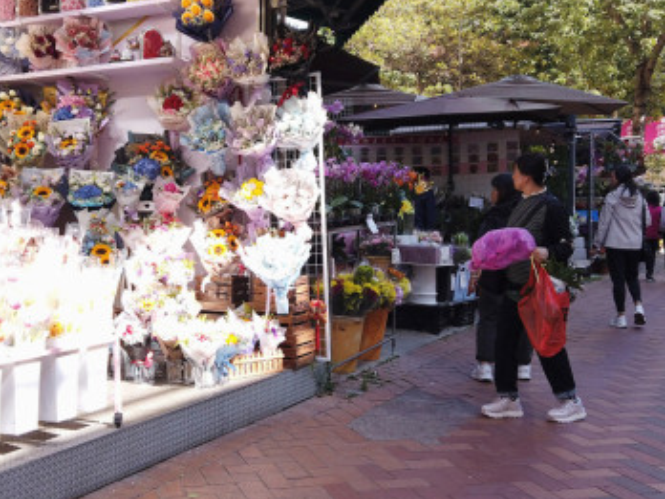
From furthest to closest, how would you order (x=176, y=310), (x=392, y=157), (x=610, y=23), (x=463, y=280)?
(x=610, y=23) > (x=392, y=157) > (x=463, y=280) > (x=176, y=310)

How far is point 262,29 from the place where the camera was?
19.2ft

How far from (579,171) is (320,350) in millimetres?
12173

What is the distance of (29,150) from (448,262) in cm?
419

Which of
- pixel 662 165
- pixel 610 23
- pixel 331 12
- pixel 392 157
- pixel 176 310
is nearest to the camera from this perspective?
pixel 176 310

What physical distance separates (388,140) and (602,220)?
18.0 ft

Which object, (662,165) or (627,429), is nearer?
(627,429)

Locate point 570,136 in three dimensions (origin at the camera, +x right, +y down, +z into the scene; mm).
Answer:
(3994, -1920, 13805)

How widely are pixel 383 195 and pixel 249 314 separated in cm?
313

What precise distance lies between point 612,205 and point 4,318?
7054 millimetres

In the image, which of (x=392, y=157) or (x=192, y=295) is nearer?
(x=192, y=295)

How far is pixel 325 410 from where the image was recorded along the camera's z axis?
5.40 metres

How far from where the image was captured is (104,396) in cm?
422

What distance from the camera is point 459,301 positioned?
27.9ft

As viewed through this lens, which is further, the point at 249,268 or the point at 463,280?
the point at 463,280

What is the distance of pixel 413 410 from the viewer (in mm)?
5487

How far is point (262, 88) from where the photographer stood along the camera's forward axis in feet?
18.7

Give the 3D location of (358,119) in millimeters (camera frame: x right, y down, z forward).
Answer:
(323, -1679, 10206)

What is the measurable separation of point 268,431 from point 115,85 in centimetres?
311

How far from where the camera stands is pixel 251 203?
5.36 meters

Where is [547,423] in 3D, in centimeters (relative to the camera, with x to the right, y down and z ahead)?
(137, 112, 531)

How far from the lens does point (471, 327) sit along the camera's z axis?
8746mm

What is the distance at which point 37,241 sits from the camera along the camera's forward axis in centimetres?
399
